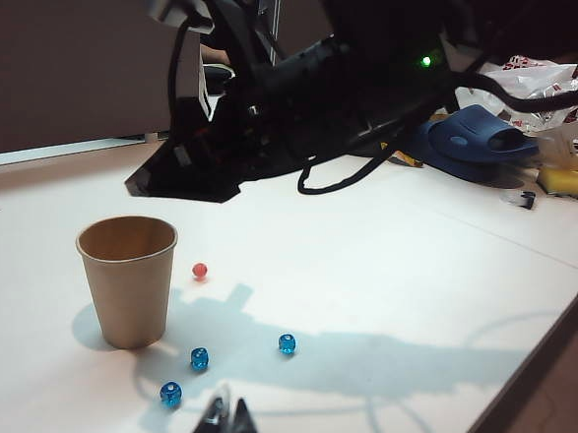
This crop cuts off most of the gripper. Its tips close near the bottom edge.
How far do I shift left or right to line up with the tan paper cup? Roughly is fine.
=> left: 12 cm
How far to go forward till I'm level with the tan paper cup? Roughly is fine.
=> 27 cm
